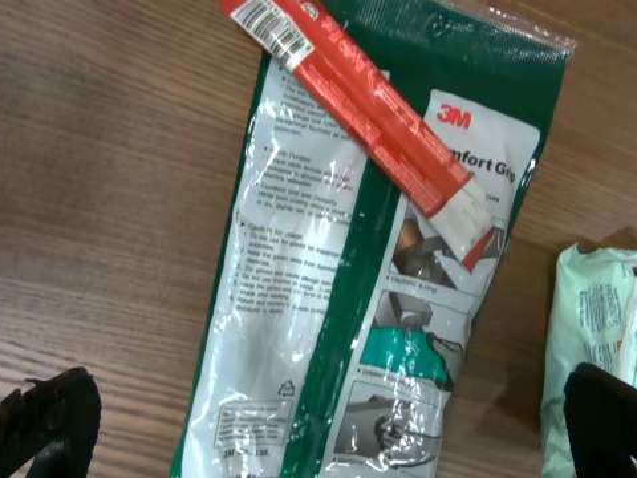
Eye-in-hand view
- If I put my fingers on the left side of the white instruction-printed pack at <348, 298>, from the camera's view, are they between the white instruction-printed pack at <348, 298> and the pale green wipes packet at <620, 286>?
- no
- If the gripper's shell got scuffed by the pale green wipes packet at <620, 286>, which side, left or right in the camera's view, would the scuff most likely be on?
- right
